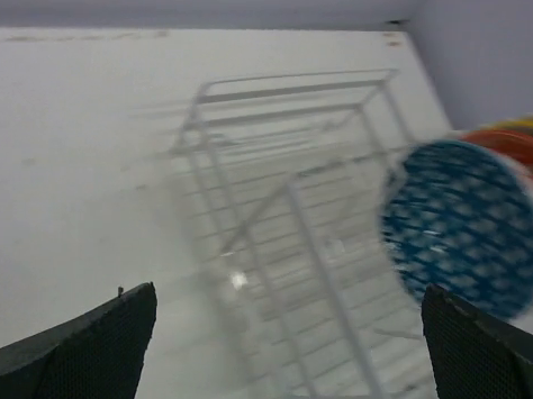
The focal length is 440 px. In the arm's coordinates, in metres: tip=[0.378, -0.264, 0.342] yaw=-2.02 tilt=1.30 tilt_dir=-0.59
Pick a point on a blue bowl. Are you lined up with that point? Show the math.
Blue bowl: at (463, 228)
Spot straight below the gripper: (142, 394)
Gap right in the image ≈ 0.130 m
Gap up in the image ≈ 0.075 m
Image right, in the arm's axes = (cos(yaw), sin(yaw)) = (cos(-2.02), sin(-2.02)) = (-0.434, -0.901)
Image up, in the arm's axes = (-sin(yaw), cos(yaw)) = (0.901, -0.434)
Move = gap right × image right + gap up × image up = 0.130 × (-0.434, -0.901) + 0.075 × (0.901, -0.434) = (0.011, -0.150) m
Goal = tip + move = (0.378, -0.264) + (0.011, -0.150) = (0.389, -0.414) m
Distance to move = √(0.011² + (-0.150)²) = 0.150 m
Lined up (within 0.02 m)? 0.150 ≥ 0.02, so no
